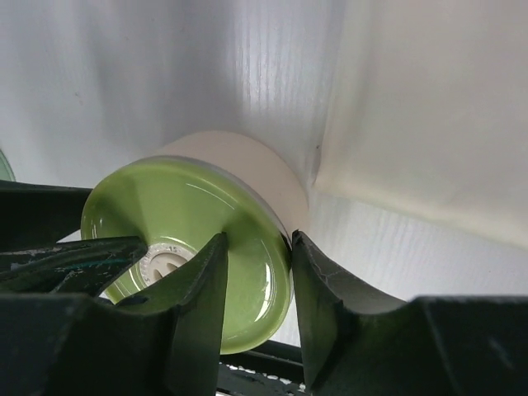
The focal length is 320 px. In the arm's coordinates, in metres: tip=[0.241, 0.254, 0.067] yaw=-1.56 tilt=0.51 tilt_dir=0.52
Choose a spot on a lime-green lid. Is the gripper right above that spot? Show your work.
Lime-green lid: at (175, 201)
Going straight down, the gripper lands at: (260, 235)
Offset right in the image ≈ -0.041 m
Offset up in the image ≈ 0.013 m
Image right, in the arm's axes = (cos(yaw), sin(yaw)) = (cos(-1.56), sin(-1.56)) = (0.011, -1.000)
Image up, in the arm's axes = (-sin(yaw), cos(yaw)) = (1.000, 0.011)
Move = offset right · image right + offset up · image up = -0.041 · (0.011, -1.000) + 0.013 · (1.000, 0.011) = (0.013, 0.041) m
Goal = tip + move = (0.241, 0.254) + (0.013, 0.041) = (0.254, 0.295) m
Length of the move = √(0.013² + 0.041²) = 0.043 m
Lined up (within 0.02 m)? 0.043 ≥ 0.02, so no
